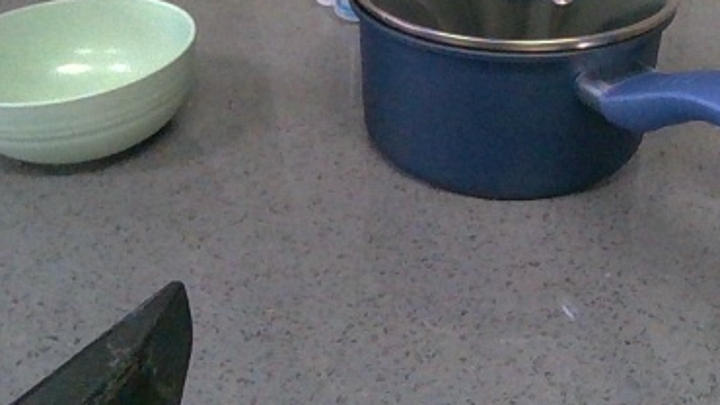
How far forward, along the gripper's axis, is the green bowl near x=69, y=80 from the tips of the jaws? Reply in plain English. Roughly 34.7 centimetres ahead of the tips.
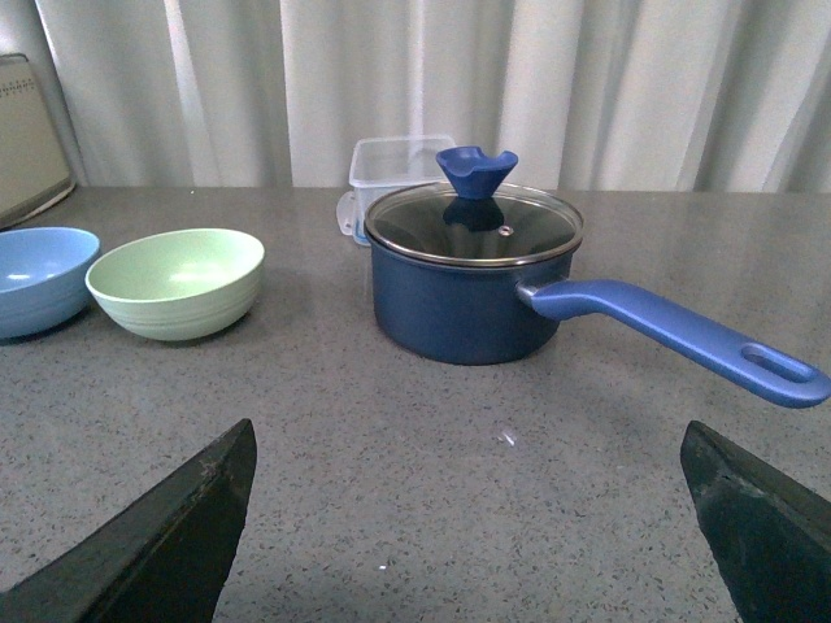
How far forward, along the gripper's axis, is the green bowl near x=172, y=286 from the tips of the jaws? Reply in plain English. Roughly 34.5 centimetres ahead of the tips.
